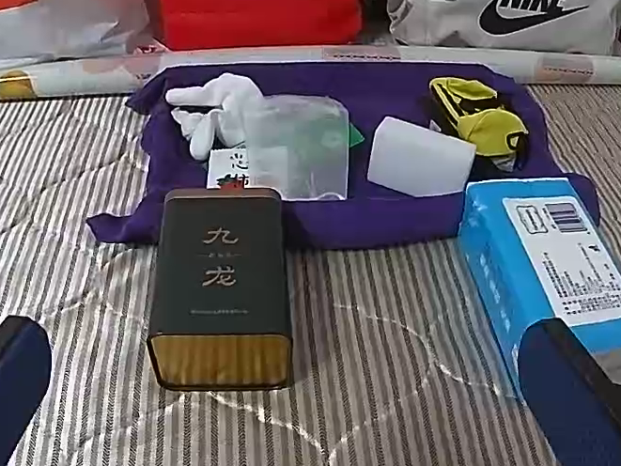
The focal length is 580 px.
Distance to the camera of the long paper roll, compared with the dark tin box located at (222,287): farther.
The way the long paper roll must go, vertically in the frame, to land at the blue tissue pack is down.
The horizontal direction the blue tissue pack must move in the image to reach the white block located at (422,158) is left.
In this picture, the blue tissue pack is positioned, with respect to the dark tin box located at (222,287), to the right.
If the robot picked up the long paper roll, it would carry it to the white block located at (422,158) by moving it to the left in the frame.
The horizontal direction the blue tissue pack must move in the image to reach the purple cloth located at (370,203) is left.
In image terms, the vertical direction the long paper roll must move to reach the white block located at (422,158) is down.
